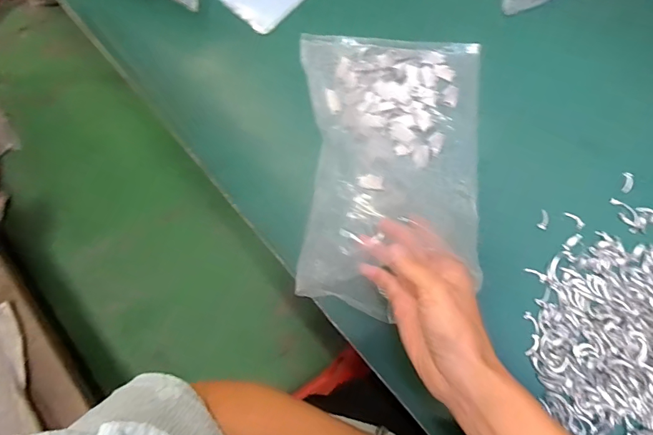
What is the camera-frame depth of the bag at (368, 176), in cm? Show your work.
Edges: (391, 39), (384, 322)
Actual span across the view ≈ 25.7 cm
Span in pixels = sqrt((391 - 384)^2 + (322 - 39)^2) = 283 px
Focal length ≈ 420 px
Distance = focal length * actual span / span in pixels = 420 * 25.7 / 283 = 38.1 cm
